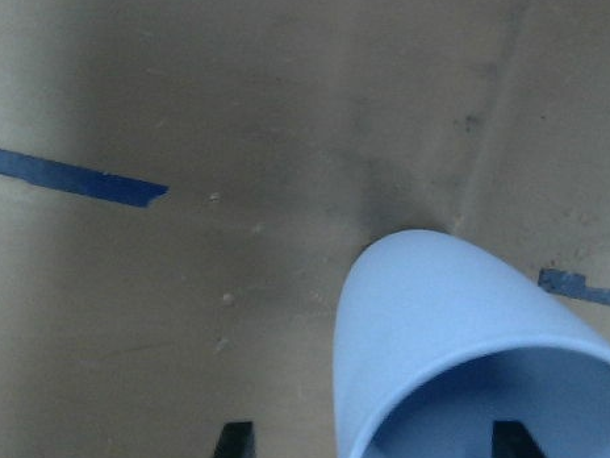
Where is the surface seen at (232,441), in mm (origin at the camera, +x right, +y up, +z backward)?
(-18, -51, -148)

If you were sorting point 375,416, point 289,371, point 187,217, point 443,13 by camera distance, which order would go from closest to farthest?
point 375,416 → point 443,13 → point 187,217 → point 289,371

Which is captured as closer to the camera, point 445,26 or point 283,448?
point 445,26

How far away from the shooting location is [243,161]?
21.8 cm

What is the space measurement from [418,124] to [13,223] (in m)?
0.149

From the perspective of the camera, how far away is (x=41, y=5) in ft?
0.650

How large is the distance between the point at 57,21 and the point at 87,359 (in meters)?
0.126

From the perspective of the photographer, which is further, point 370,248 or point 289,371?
point 289,371

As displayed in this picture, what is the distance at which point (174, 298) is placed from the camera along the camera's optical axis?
0.771ft

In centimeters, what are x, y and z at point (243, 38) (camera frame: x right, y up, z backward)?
(-2.0, 6.3, -20.3)

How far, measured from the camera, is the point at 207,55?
0.205 m

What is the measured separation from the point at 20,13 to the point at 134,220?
7.7 centimetres

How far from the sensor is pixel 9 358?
241 mm

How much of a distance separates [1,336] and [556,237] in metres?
0.216

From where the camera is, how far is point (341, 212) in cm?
22.6

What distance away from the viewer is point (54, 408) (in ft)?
0.817

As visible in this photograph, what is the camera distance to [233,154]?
217 millimetres

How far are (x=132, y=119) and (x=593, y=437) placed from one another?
174 mm

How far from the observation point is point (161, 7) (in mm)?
199

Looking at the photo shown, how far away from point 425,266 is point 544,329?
5.2cm

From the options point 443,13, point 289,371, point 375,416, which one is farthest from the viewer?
point 289,371

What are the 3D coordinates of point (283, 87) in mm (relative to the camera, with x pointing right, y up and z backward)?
(-7, 49, -209)

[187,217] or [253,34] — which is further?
[187,217]
